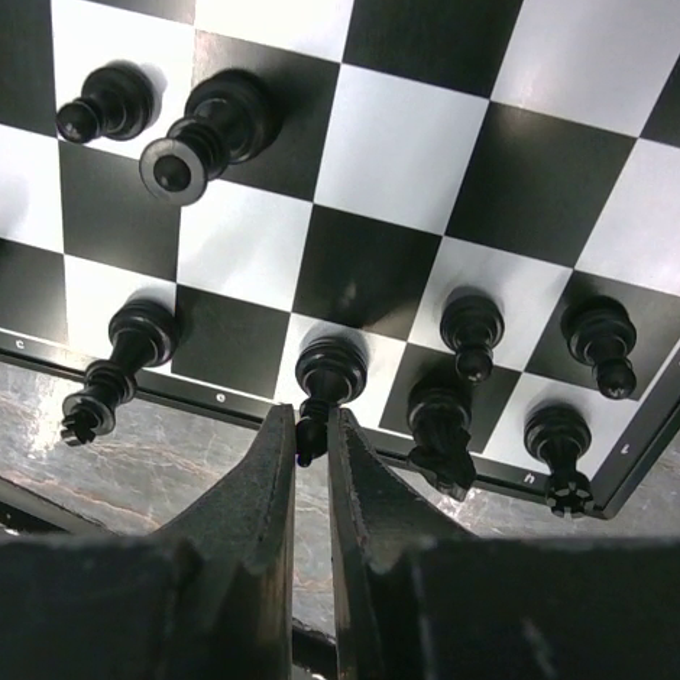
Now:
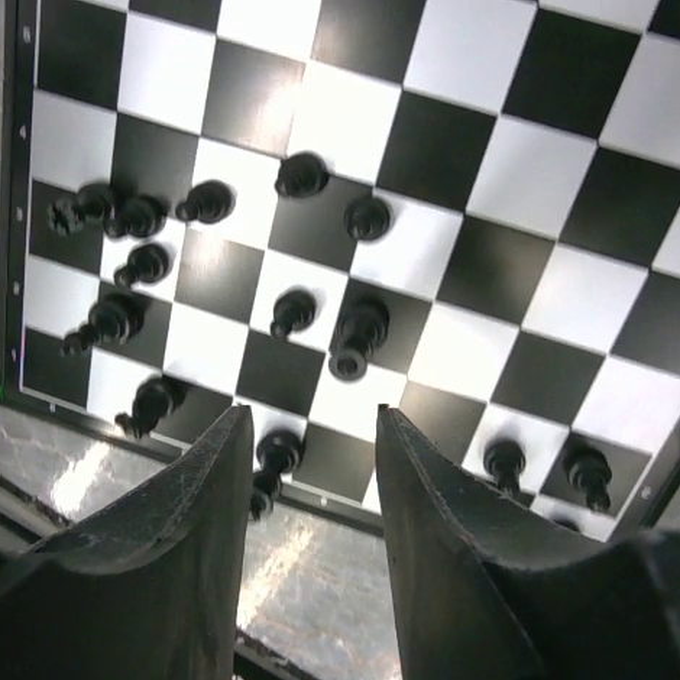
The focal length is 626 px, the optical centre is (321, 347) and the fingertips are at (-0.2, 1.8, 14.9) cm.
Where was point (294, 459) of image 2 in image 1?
[162, 342]
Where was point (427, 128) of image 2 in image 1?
out of view
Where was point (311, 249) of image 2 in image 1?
out of view
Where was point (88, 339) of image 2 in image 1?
out of view
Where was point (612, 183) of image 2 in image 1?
out of view
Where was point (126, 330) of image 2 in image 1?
out of view
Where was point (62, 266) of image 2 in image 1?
out of view
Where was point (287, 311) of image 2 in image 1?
[90, 95]
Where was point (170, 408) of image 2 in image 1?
out of view
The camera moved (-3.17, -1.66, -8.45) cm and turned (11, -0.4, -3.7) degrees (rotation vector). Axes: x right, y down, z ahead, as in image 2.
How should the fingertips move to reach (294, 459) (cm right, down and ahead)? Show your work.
In image 1: (162, 342)
Lens distortion: small
Corrected for the turn = (162, 342) rotated by (-11, 0.4, 3.7) degrees = (161, 453)
Shift in x = 161 − 294 = -133 px
Pixels from centre = 161 − 321 = -160 px
Depth = (focal length × move right − pixels from centre × move ahead) / shift = (626 × (-3.17) − (-160) × (-8.45)) / (-133) = (-1984.42 − 1352) / (-133) = -3336.42 / (-133) = 25.1 cm
Right of the camera = (x − centre x) × depth / focal length = (294 − 321) × 25.1 / 626 = -1.1 cm
Down from the camera = (y − centre y) × depth / focal length = (459 − 347) × 25.1 / 626 = 4.5 cm
Offset = (right, down, depth) − fingertips = (-1.1, 4.5, 25.1) − (-0.2, 1.8, 14.9) = (-0.9, 2.7, 10.2) cm
Between the fingers? no
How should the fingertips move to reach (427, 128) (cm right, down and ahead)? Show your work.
In image 1: out of view, so can't triangulate
Depth ≈ 20.1 cm
Right of the camera = (x − centre x) × depth / focal length = (427 − 321) × 20.1 / 626 = 3.4 cm
Down from the camera = (y − centre y) × depth / focal length = (128 − 347) × 20.1 / 626 = -7.0 cm
Offset = (right, down, depth) − fingertips = (3.4, -7.0, 20.1) − (-0.2, 1.8, 14.9) = (3.6, -8.8, 5.2) cm
Between the fingers? no
